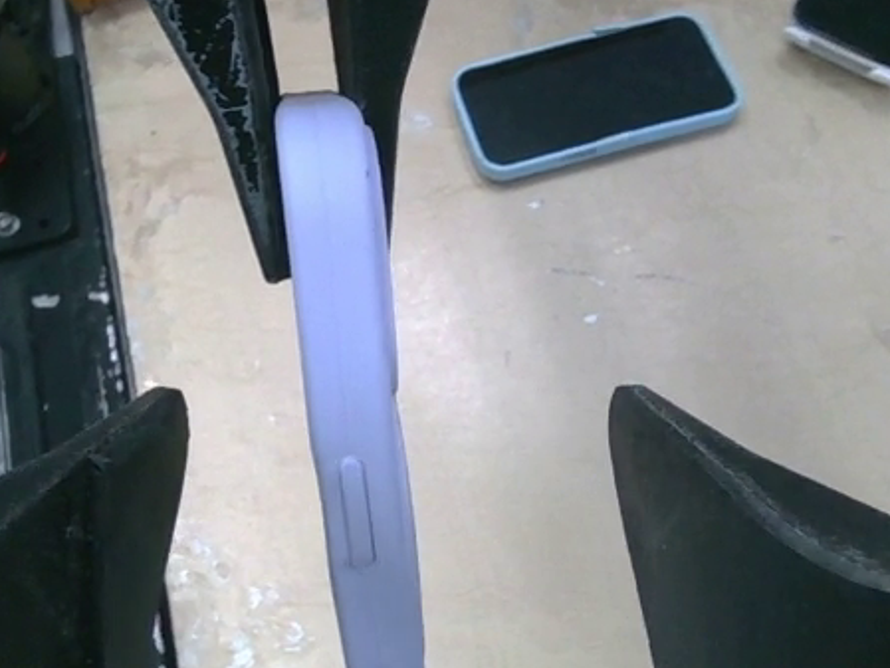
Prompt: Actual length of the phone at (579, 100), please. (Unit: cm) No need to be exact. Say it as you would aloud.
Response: fifteen centimetres

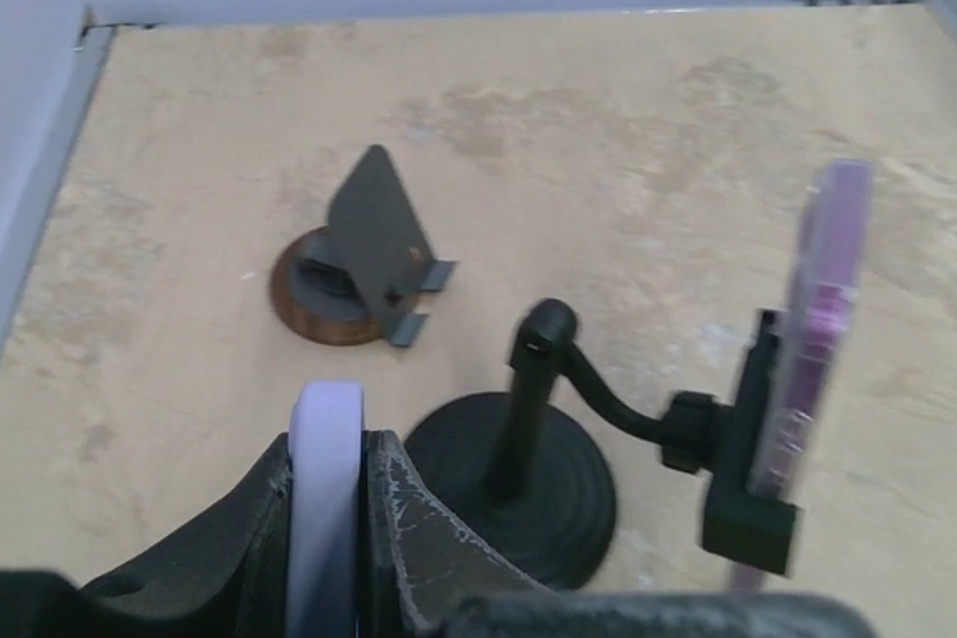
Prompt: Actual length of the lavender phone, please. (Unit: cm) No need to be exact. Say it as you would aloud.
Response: nine centimetres

